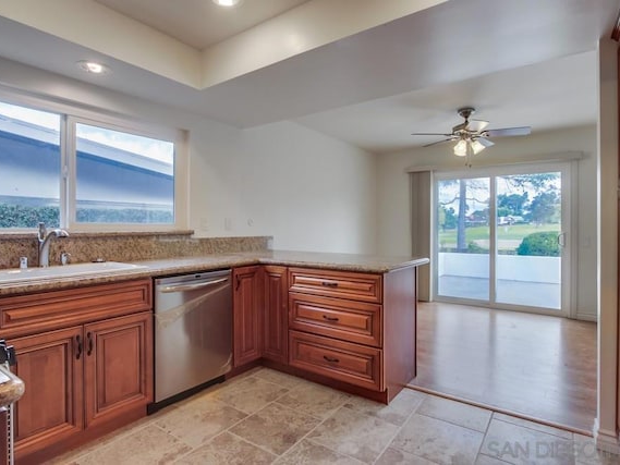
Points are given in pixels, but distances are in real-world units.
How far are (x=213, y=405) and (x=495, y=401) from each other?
1847 mm

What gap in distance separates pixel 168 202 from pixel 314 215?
6.72 feet

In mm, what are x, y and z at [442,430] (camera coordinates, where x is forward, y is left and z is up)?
(2048, -752, -1123)

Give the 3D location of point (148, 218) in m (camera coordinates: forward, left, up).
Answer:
(2.90, 1.31, 0.12)

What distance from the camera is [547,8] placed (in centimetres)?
160

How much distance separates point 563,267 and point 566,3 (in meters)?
4.09

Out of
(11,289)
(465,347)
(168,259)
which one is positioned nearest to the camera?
(11,289)

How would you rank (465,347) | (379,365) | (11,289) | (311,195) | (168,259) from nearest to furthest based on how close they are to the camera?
1. (11,289)
2. (379,365)
3. (168,259)
4. (465,347)
5. (311,195)

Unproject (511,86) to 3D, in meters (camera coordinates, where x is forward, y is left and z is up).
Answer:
(3.11, -1.73, 1.26)

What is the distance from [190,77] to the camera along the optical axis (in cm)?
248

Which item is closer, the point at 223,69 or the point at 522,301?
the point at 223,69

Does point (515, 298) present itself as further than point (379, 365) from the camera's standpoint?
Yes

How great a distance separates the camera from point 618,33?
1767 millimetres

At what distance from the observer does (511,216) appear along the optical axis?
199 inches

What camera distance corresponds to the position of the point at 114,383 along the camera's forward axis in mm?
1979

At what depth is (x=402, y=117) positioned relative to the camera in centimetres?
400

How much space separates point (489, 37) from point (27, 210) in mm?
2857

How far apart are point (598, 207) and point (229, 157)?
2.81 meters

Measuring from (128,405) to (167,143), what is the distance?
2.02 meters

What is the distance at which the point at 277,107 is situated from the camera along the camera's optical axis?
2.93m

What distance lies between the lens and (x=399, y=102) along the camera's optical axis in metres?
3.53

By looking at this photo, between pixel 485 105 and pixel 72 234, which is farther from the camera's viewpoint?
pixel 485 105

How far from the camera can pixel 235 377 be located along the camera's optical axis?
274 cm
